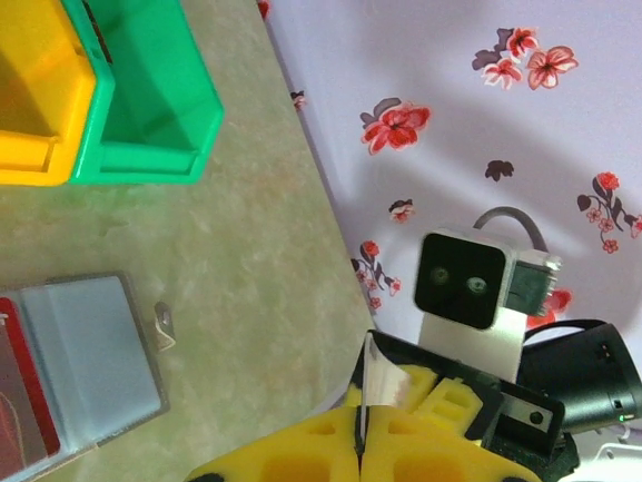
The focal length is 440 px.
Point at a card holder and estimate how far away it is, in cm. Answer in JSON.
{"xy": [89, 351], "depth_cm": 26.1}
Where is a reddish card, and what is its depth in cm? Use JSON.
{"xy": [19, 391], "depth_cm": 22.0}
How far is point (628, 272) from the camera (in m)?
0.634
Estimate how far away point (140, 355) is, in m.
0.293
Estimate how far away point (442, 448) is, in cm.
7.1
